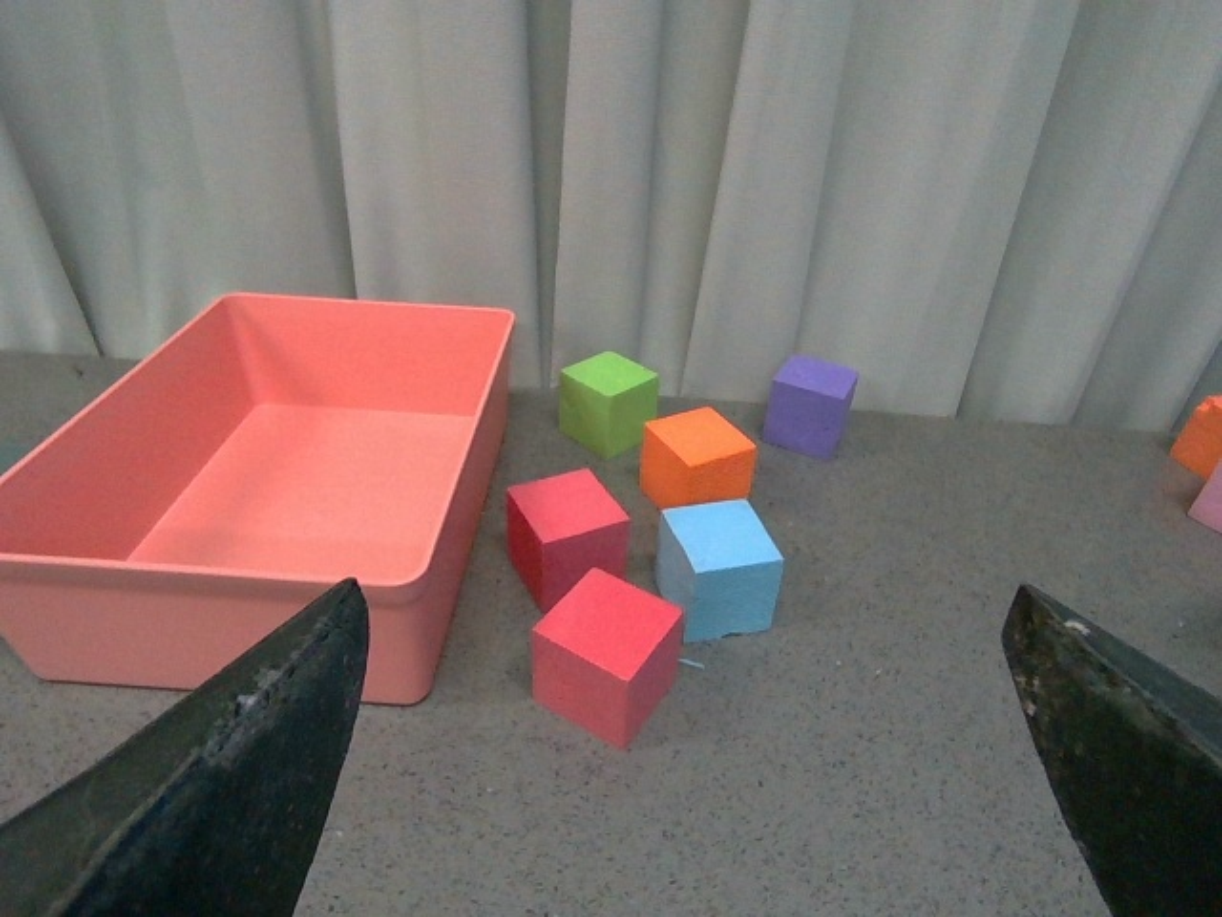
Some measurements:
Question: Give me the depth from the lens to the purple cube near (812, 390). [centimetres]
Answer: 63.0 centimetres

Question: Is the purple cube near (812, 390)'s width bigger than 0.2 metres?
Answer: no

